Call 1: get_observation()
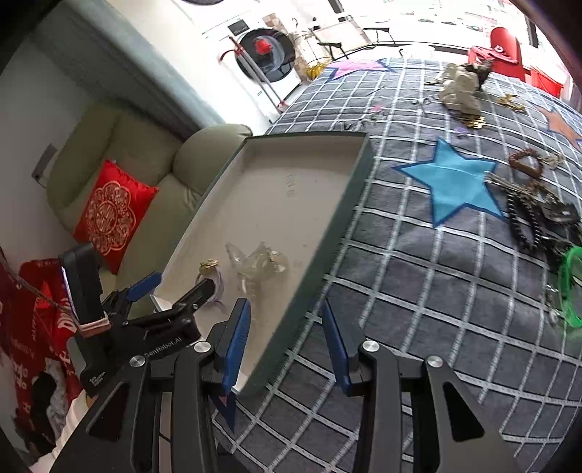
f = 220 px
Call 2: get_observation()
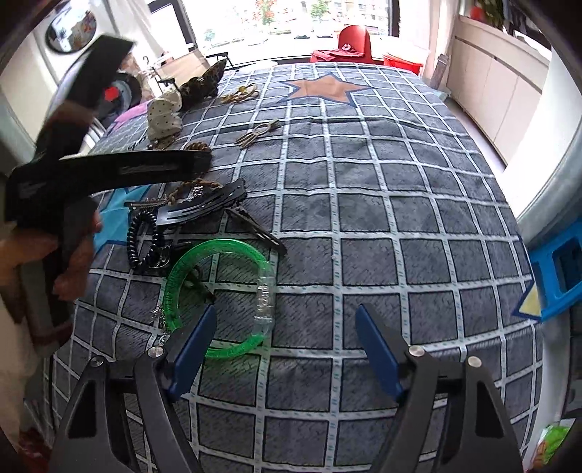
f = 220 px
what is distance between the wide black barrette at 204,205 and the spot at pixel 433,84 About 199.3 cm
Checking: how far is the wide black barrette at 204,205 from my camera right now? About 16.9 cm
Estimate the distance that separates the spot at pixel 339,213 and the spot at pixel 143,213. About 17.8 cm
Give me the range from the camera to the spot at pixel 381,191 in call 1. About 21.7 cm
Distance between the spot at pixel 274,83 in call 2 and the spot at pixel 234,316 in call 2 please About 36.0 cm
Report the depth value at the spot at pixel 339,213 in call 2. About 16.0 cm
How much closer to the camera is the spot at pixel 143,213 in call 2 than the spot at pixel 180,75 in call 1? 45.7 cm
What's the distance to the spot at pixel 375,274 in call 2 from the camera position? About 13.6 cm
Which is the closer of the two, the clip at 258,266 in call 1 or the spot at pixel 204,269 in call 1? The clip at 258,266 in call 1
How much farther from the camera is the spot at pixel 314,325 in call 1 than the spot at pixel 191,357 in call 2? 11.8 cm
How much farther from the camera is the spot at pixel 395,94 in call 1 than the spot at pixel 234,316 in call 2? 14.1 cm
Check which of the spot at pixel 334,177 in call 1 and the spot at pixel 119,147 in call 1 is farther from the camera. The spot at pixel 119,147 in call 1
